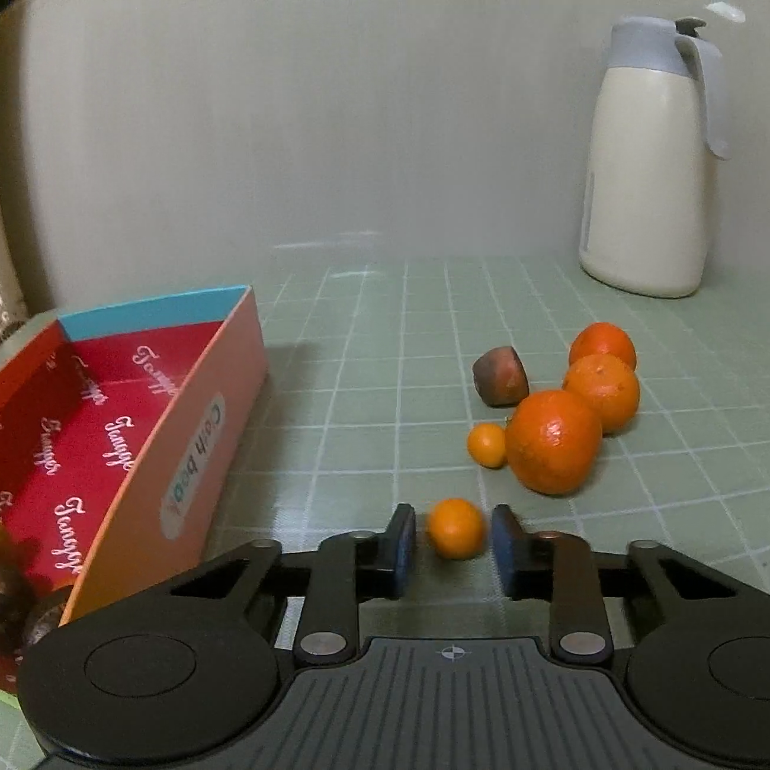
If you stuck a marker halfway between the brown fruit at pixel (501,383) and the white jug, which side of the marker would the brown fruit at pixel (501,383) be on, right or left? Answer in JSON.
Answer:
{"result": "left"}
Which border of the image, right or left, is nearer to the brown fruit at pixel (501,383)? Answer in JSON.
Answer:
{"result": "right"}
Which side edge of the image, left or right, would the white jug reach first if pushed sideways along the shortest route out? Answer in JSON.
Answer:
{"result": "right"}
